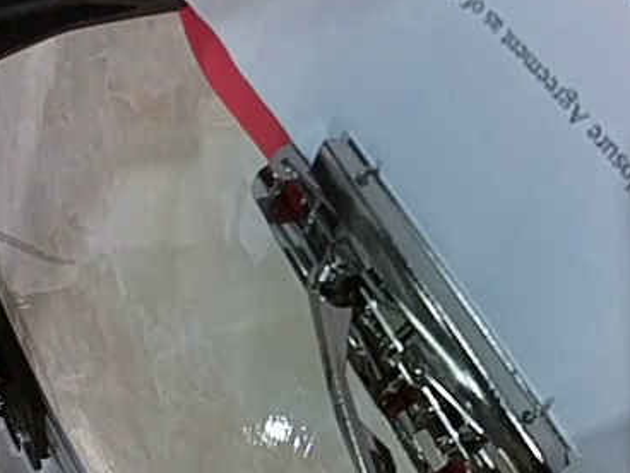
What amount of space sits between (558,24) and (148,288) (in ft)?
0.507

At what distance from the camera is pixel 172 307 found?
0.178 m

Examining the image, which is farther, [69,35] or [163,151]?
[69,35]

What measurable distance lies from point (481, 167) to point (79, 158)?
19.1cm

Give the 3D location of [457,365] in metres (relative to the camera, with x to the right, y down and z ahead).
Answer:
(0.021, 0.019, 0.083)

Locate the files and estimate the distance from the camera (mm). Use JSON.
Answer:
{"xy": [627, 93], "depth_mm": 65}

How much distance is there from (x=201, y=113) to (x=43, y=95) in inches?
6.00

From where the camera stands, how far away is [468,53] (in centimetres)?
8.2

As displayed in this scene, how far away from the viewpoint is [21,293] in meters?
0.329

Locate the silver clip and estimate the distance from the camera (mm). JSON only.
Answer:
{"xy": [421, 350], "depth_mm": 88}

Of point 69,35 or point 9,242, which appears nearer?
point 69,35

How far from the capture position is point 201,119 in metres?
0.155

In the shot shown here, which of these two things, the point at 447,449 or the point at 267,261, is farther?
the point at 267,261

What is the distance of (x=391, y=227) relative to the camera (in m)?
0.091

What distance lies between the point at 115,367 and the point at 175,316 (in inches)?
2.55

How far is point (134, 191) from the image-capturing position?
19.0 cm

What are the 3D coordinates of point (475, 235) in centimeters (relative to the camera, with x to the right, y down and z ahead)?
(2.3, 0.0, 8.1)

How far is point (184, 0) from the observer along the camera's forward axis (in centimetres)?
13.9

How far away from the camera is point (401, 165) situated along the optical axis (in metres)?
0.090
